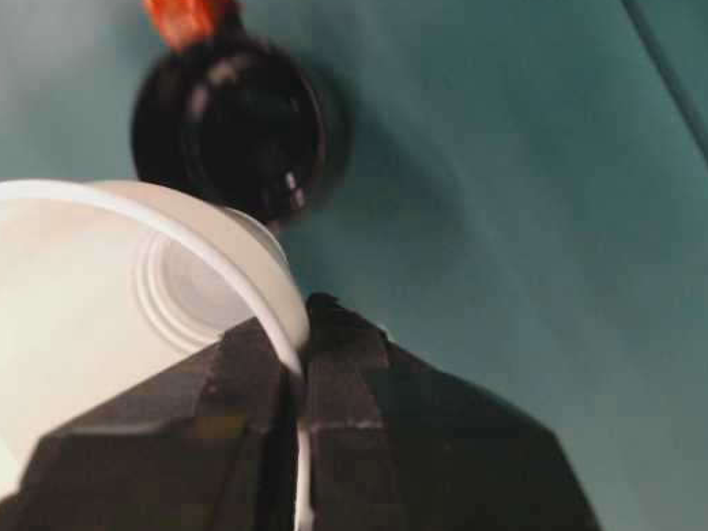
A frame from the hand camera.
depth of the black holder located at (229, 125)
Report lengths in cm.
35.5

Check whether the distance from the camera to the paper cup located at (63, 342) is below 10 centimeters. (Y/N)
N

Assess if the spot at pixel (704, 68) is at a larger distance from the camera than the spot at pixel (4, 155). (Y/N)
N

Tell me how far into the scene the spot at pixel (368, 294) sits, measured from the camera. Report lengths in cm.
36.3

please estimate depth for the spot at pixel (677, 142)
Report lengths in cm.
33.4

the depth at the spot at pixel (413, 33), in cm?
34.6

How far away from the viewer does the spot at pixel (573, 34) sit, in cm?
33.5

